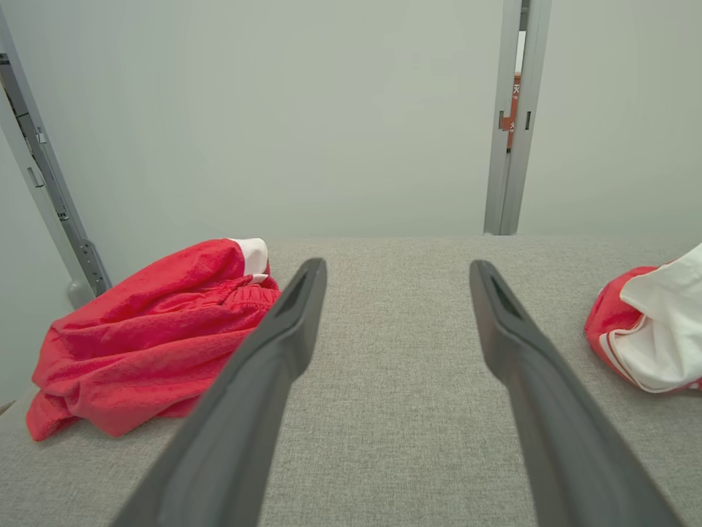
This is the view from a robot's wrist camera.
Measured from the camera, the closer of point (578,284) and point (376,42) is point (578,284).
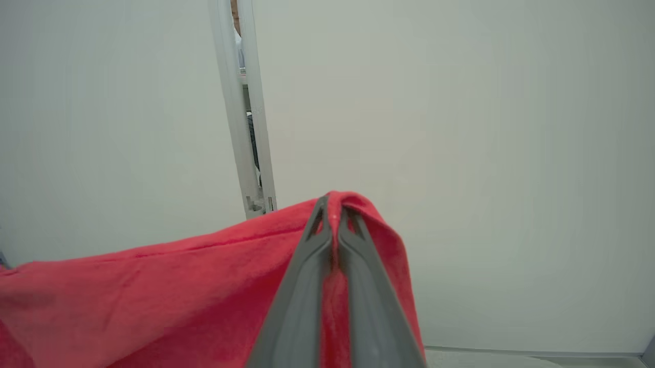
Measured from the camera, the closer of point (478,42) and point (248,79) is point (478,42).
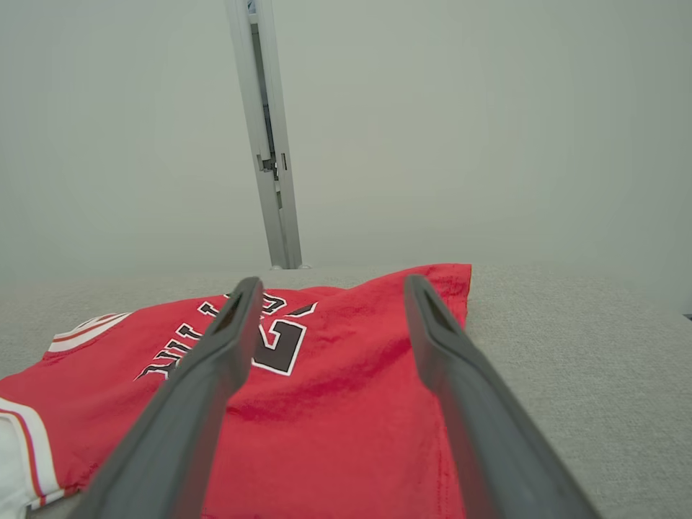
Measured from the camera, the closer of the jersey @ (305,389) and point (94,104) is the jersey @ (305,389).
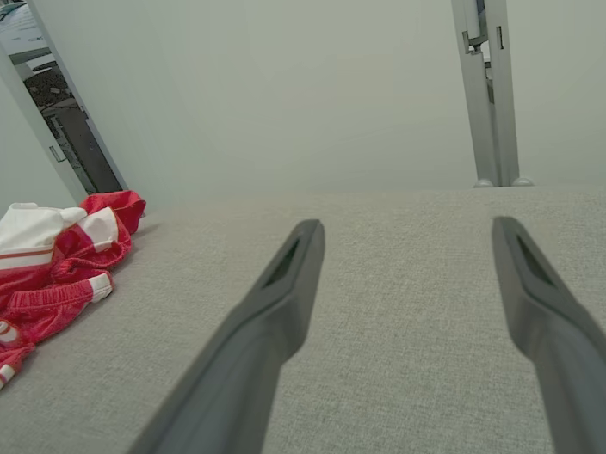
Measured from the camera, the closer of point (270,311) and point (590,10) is point (270,311).
